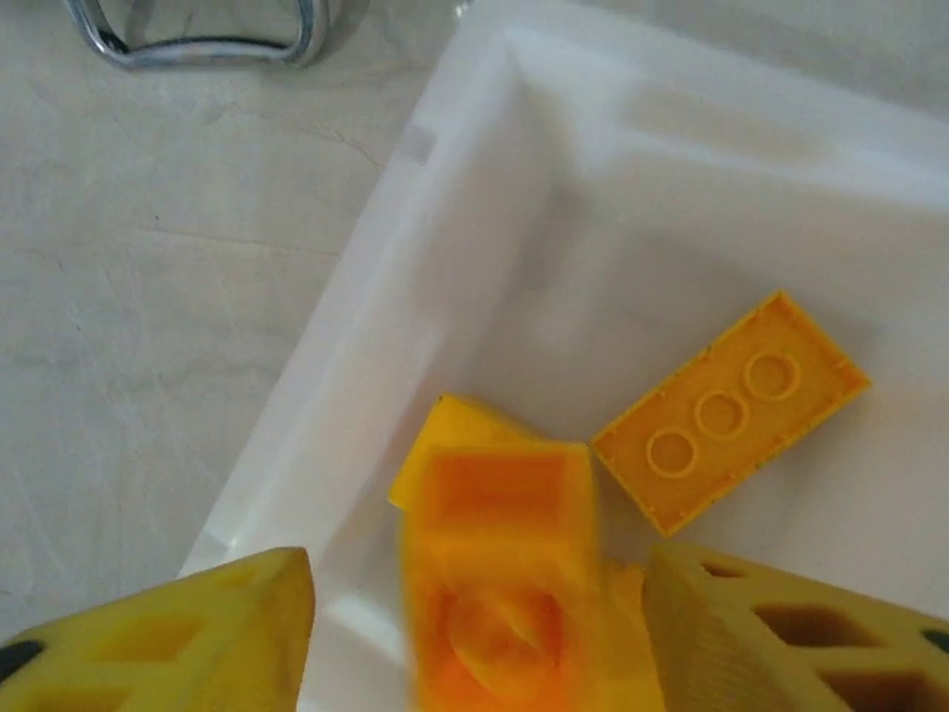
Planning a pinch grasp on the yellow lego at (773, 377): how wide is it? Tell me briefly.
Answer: 0.031m
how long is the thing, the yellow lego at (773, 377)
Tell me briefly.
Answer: That's around 0.063m.
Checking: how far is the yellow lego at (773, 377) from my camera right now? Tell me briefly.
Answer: That's 0.147m.
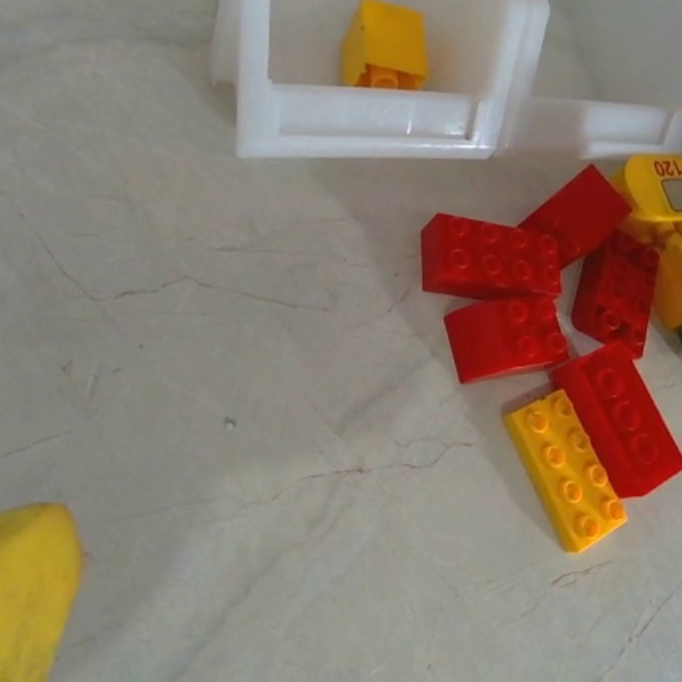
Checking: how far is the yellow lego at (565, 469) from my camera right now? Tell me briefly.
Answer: That's 0.272m.
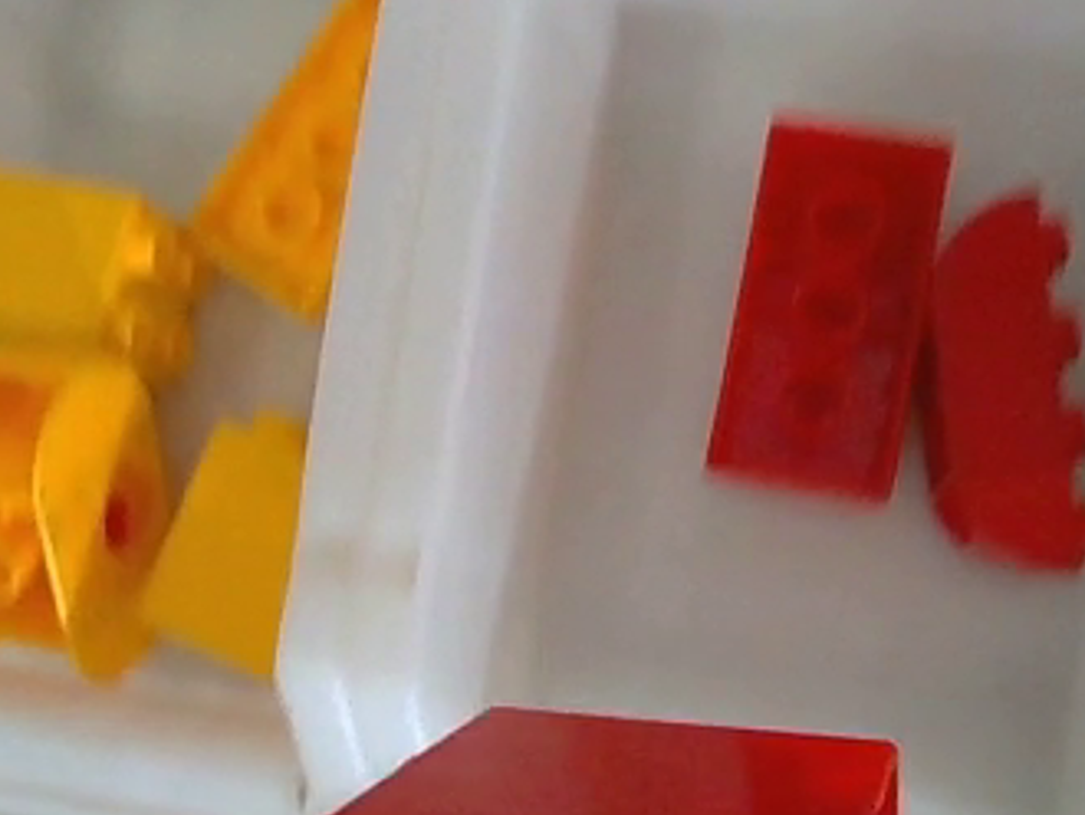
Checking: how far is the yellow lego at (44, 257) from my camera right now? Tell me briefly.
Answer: That's 0.237m.
